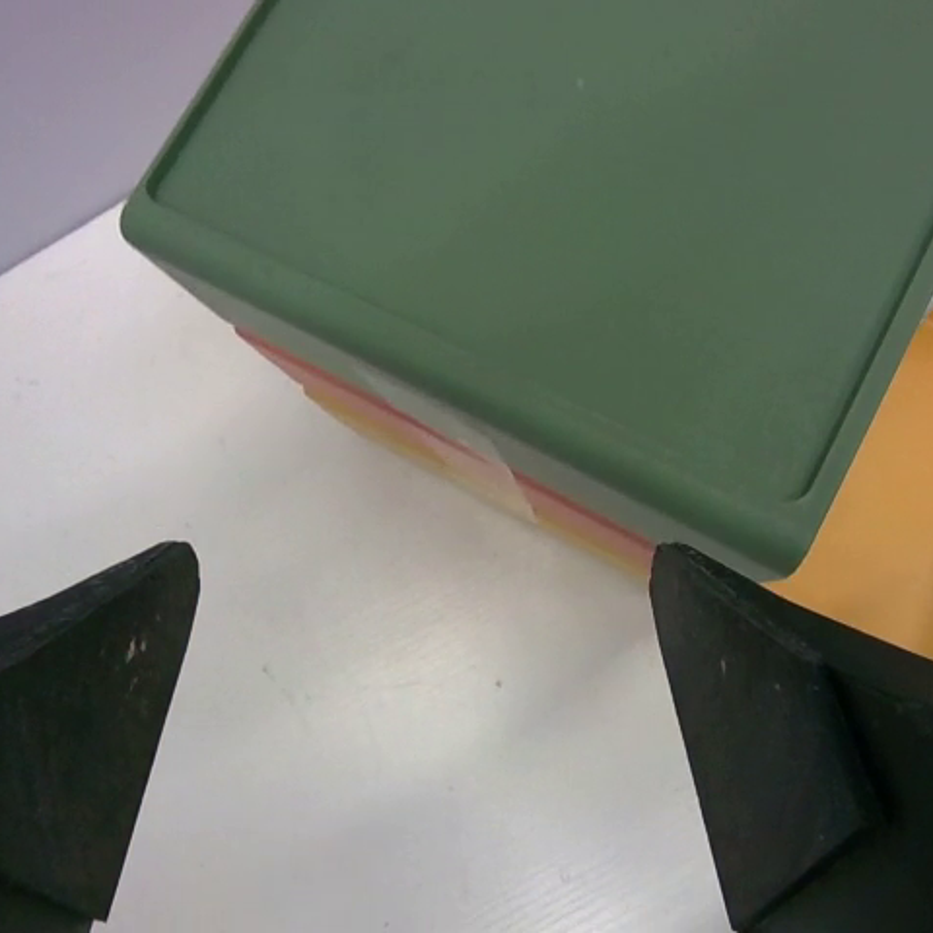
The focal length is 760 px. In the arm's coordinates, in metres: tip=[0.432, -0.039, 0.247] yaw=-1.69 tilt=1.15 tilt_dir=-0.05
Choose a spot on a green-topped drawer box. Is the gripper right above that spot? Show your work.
Green-topped drawer box: pixel (640, 234)
Going straight down, the gripper lands at: (526, 632)
Gap right in the image ≈ 0.050 m
Gap up in the image ≈ 0.085 m
Image right, in the arm's axes = (cos(yaw), sin(yaw)) = (cos(-1.69), sin(-1.69)) = (-0.119, -0.993)
Image up, in the arm's axes = (-sin(yaw), cos(yaw)) = (0.993, -0.119)
Move = gap right × image right + gap up × image up = 0.050 × (-0.119, -0.993) + 0.085 × (0.993, -0.119) = (0.078, -0.060) m
Target = tip + move = (0.432, -0.039) + (0.078, -0.060) = (0.510, -0.099) m
Length of the move = √(0.078² + (-0.060)²) = 0.098 m
Lined up (within 0.02 m)? 0.098 ≥ 0.02, so no
